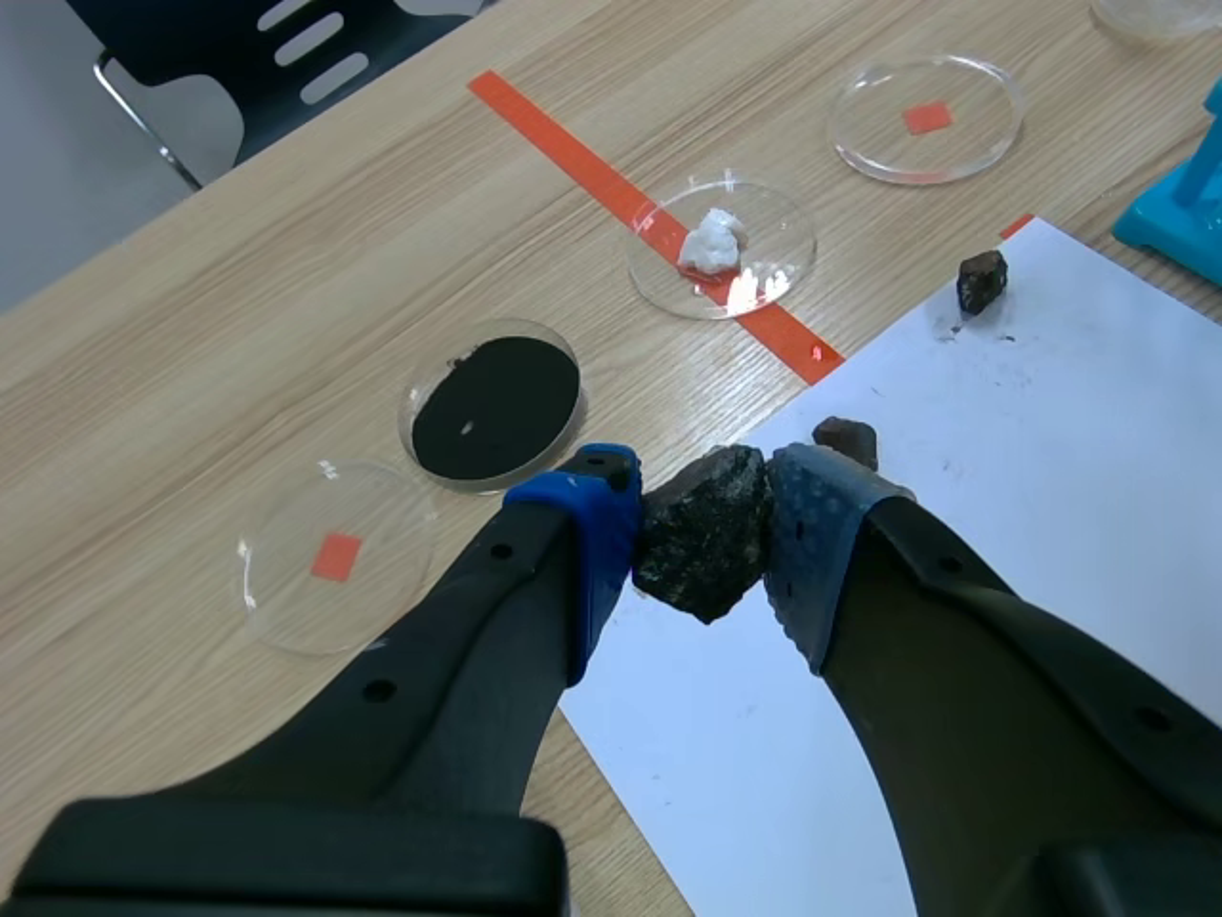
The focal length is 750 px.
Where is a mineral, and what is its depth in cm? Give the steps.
Pixel: (701, 535)
Edges: (643, 523), (768, 540)
Size in pixels = √((768 - 643)² + (540 - 523)²) = 126 px
True size ≈ 2.2 cm
Depth = focal length × true size / size in pixels = 750 × 2.2 / 126 = 13.1 cm
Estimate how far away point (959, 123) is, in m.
0.370
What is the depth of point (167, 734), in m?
0.301
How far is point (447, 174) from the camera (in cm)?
43.4
